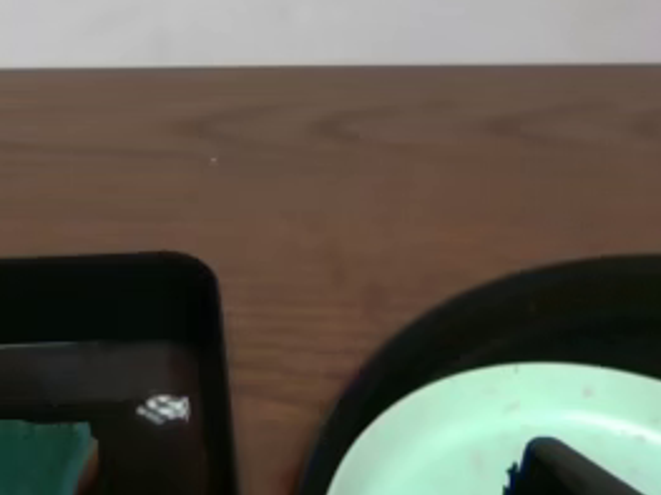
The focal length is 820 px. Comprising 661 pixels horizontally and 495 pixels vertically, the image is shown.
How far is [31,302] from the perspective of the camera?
0.329 meters

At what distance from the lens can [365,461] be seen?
0.279m

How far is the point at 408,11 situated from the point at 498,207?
0.194 metres

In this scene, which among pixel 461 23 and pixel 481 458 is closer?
pixel 481 458

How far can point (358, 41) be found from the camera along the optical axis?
1.935ft

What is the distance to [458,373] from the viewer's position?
1.113ft

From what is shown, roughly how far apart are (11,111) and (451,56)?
12.45 inches

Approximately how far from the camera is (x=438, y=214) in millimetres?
447

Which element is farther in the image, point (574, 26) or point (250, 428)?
point (574, 26)

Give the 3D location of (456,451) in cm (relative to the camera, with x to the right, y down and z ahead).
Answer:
(4.2, 7.1, 30.2)

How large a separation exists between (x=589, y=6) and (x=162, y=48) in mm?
304

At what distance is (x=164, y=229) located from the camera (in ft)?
1.378

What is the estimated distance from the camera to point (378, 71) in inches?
23.44

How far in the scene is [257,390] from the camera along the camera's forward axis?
1.093 feet

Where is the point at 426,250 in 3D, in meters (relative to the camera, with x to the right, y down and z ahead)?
(0.046, 0.001, 0.420)

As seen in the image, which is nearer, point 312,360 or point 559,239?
point 312,360

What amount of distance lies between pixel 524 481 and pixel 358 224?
0.338 meters

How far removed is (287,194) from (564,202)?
0.488 feet

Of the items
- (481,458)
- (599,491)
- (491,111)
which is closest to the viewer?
(599,491)

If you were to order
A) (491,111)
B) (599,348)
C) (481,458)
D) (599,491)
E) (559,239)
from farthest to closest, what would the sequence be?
(491,111)
(559,239)
(599,348)
(481,458)
(599,491)

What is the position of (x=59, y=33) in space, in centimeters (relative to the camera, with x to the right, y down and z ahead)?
(-19.5, -15.4, 55.8)

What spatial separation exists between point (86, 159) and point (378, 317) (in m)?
0.210

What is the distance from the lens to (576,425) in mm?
315
